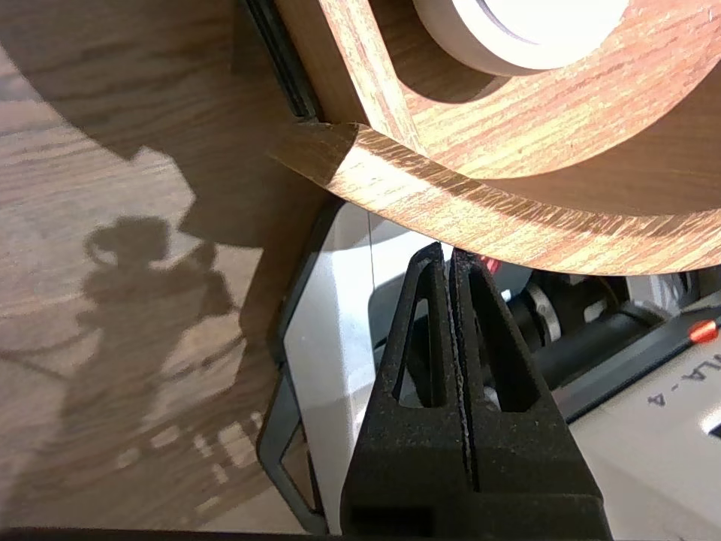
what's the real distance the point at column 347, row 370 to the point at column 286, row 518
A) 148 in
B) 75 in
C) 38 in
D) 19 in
D
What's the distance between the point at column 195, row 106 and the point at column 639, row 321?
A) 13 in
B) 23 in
B
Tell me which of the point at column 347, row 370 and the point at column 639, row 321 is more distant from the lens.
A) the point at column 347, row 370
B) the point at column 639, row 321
A
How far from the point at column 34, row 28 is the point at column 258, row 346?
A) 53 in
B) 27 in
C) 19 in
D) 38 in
C
